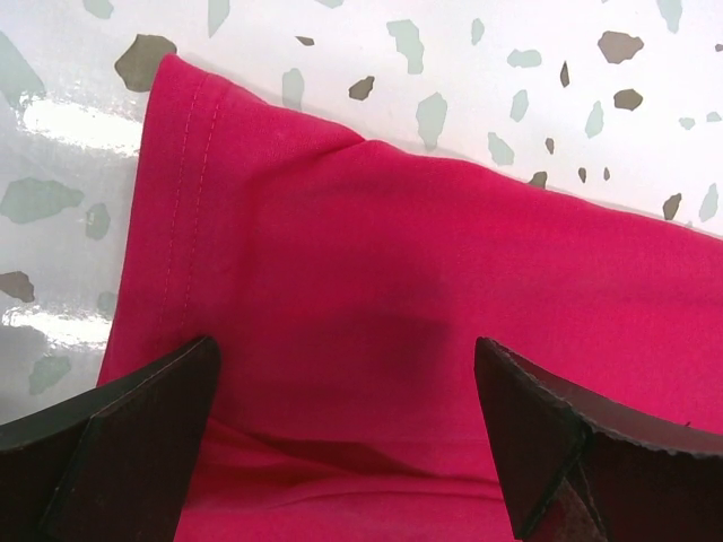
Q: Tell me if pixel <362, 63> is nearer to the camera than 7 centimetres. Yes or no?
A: No
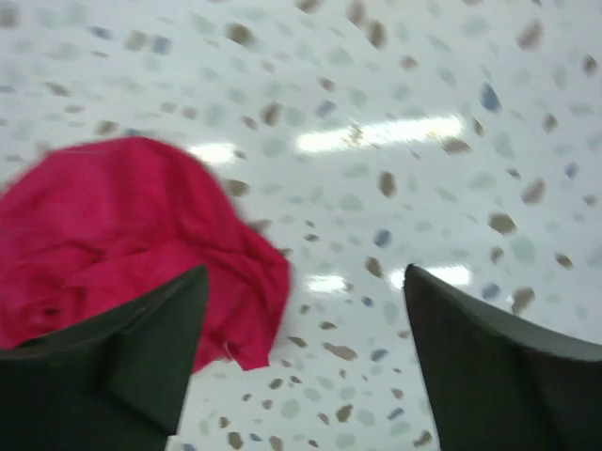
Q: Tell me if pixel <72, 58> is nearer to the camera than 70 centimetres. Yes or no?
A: Yes
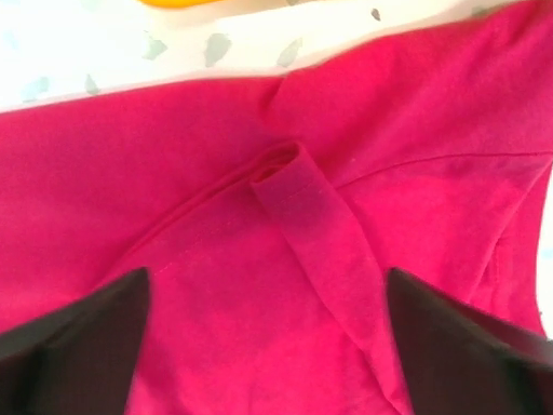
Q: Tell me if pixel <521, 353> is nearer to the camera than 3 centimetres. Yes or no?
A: No
